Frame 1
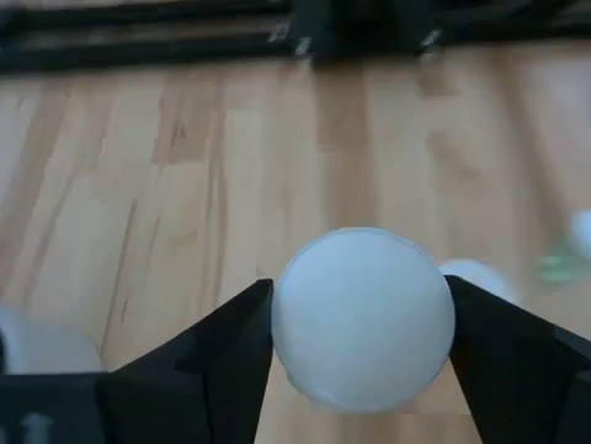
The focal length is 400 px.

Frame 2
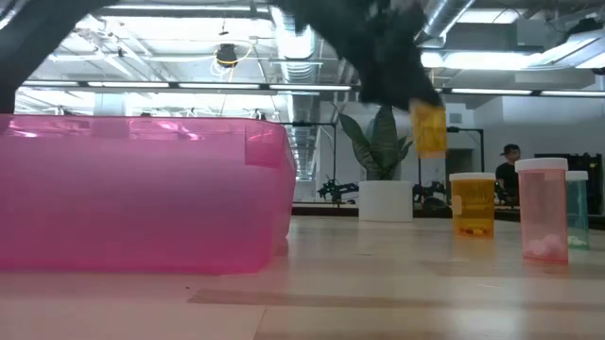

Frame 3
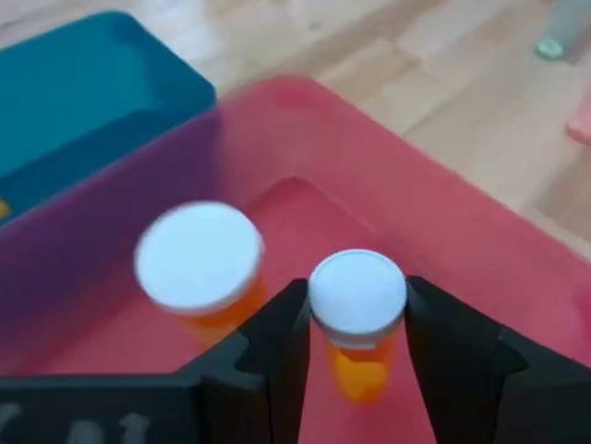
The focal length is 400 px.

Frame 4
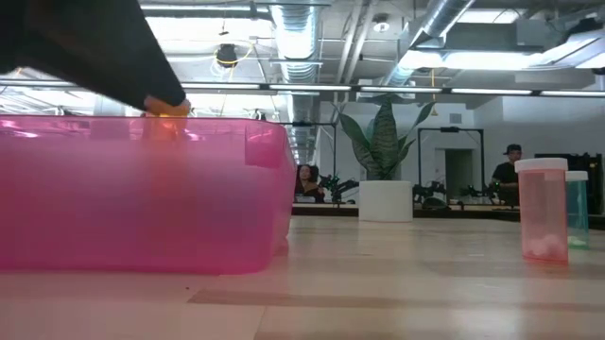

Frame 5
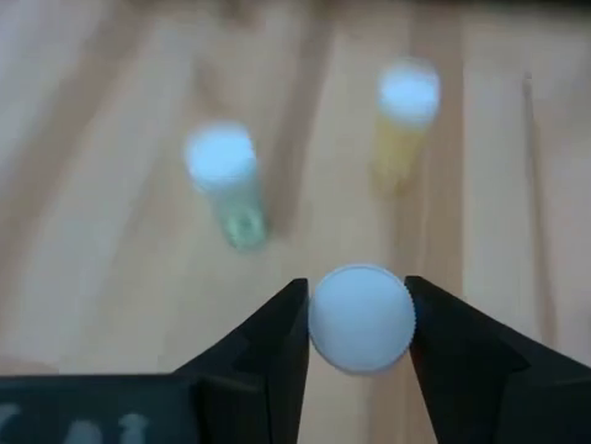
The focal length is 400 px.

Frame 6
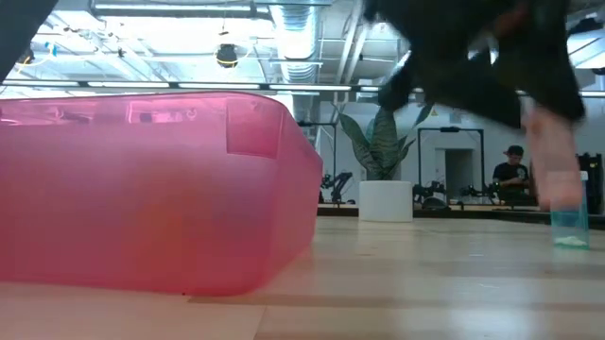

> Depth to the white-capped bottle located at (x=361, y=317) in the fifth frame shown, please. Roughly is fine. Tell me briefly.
Depth: 9 cm.
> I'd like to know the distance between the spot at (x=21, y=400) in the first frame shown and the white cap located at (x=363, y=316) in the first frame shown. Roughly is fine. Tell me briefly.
roughly 7 cm
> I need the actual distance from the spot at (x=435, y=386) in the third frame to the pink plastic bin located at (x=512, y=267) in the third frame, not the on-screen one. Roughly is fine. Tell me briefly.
Approximately 11 cm.
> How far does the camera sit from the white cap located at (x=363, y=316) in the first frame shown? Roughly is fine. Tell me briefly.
The white cap located at (x=363, y=316) in the first frame shown sits about 9 cm away.
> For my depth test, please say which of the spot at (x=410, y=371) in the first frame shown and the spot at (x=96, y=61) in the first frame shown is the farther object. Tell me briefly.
The more distant is the spot at (x=96, y=61) in the first frame shown.
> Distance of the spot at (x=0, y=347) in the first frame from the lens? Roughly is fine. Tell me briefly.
Depth: 20 cm.
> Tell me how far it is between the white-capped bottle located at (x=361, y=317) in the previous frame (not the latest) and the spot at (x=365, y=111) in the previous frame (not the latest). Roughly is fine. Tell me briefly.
Close to 18 cm.
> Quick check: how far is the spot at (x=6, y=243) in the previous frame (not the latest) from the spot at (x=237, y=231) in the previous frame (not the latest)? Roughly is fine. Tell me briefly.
About 12 cm, straight-line.
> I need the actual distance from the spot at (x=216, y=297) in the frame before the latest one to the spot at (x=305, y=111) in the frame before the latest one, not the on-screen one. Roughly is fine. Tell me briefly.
Estimated: 13 cm.
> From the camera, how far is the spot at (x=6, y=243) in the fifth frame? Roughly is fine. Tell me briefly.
21 cm.
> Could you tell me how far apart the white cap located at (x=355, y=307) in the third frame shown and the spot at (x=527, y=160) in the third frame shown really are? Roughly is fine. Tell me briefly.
About 22 cm apart.
